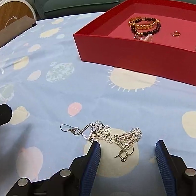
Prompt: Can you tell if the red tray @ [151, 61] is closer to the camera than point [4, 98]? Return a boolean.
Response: true

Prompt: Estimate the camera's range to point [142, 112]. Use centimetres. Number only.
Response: 15.3

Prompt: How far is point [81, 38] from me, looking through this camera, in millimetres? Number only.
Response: 200

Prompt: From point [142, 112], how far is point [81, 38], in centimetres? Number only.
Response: 13.1

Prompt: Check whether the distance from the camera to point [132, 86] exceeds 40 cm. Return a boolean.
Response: false

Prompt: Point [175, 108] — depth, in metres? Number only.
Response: 0.144

